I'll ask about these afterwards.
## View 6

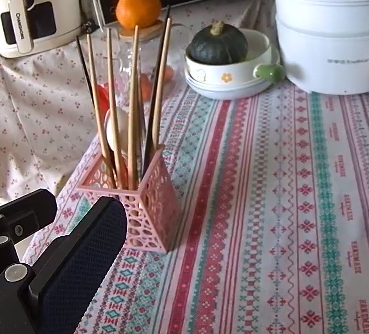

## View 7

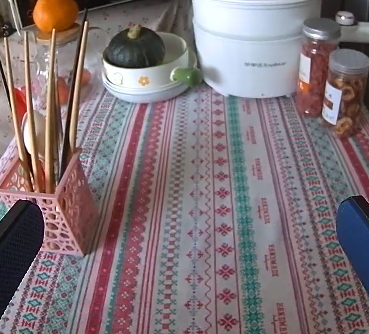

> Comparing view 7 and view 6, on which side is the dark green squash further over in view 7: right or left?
left
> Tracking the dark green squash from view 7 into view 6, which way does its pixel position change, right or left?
right
